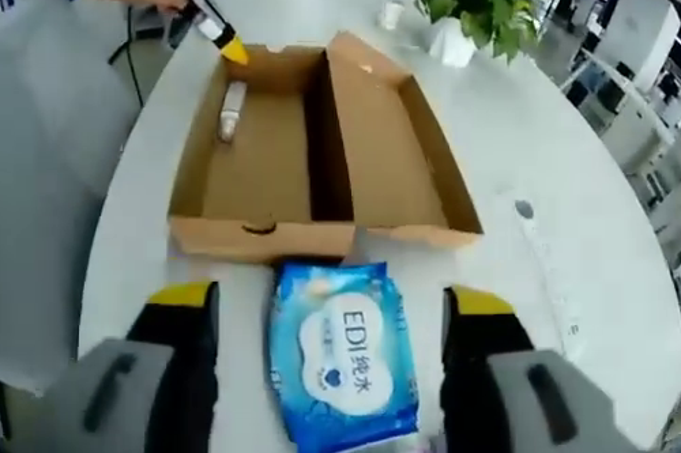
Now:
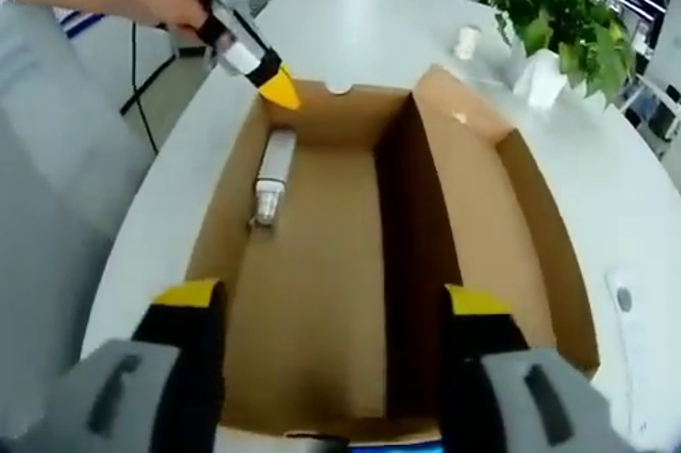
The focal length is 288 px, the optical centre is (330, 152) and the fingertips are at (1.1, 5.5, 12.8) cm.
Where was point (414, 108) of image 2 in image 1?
[326, 60]
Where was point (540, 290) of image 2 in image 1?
[430, 191]
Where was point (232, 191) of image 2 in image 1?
[203, 121]
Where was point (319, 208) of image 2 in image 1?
[263, 131]
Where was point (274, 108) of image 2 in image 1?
[231, 64]
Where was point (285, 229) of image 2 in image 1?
[239, 147]
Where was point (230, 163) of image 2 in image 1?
[202, 103]
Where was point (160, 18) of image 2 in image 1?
[152, 2]
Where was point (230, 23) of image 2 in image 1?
[203, 6]
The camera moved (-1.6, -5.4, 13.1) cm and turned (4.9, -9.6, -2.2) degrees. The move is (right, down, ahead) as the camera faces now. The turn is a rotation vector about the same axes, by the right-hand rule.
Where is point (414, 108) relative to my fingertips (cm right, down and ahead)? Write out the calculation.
Match in image 1: (326, 60)
Lens distortion: too large to triangulate
Estimated depth ≈ 26.9 cm
Right of the camera ≈ 8.1 cm
Down from the camera ≈ -4.3 cm
From the fingertips = (right, down, depth) - fingertips = (8.1, -4.3, 26.9) - (1.1, 5.5, 12.8) = (7.0, -9.8, 14.1) cm
Is that point where the fingertips would close? no
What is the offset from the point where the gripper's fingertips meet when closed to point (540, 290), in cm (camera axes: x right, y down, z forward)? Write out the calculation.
Match in image 1: (430, 191)
Lens distortion: too large to triangulate
Estimated depth ≈ 19.5 cm
Right of the camera ≈ 19.8 cm
Down from the camera ≈ 13.1 cm
From the fingertips = (right, down, depth) - fingertips = (19.8, 13.1, 19.5) - (1.1, 5.5, 12.8) = (18.7, 7.6, 6.7) cm
Is that point where the fingertips would close? no
